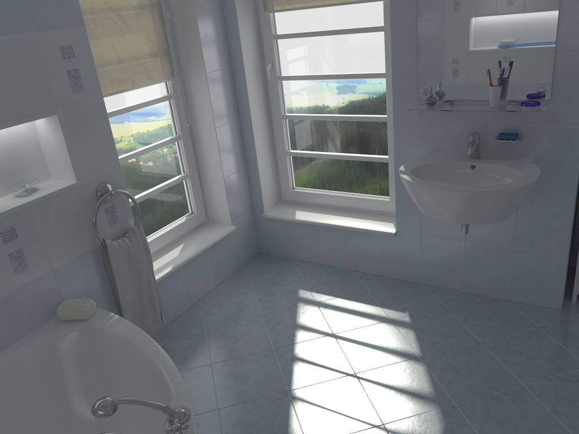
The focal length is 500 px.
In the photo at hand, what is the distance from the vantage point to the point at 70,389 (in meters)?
2.20

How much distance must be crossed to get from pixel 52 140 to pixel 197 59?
1046 mm

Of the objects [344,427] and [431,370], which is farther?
[431,370]

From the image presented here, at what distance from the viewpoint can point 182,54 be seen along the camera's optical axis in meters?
3.02

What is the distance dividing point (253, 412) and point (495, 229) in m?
1.57

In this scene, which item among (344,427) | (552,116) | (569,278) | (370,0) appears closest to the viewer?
(344,427)

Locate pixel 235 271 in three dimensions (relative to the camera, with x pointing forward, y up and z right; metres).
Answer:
(3.48, -0.38, -0.37)

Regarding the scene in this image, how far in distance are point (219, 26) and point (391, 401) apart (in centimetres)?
231

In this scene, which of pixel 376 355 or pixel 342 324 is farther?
pixel 342 324

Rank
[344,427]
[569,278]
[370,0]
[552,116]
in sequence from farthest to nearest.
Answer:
[569,278] → [370,0] → [552,116] → [344,427]

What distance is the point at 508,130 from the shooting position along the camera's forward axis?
2.47 m

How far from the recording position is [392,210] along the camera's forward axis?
3.20 meters

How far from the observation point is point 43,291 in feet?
7.40

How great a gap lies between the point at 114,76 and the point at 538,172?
2.15m

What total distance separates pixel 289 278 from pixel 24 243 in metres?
1.65

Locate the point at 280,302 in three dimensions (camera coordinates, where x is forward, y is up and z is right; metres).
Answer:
(3.06, -0.52, -0.06)

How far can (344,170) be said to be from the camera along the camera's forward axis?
10.8 feet

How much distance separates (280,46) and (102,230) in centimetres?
160

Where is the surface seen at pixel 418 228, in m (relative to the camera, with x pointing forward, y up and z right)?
(2.94, -0.06, 0.75)

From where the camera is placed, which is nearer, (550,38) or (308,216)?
(550,38)

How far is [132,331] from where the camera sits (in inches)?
84.6

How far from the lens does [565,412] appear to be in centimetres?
206

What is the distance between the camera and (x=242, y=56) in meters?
3.11
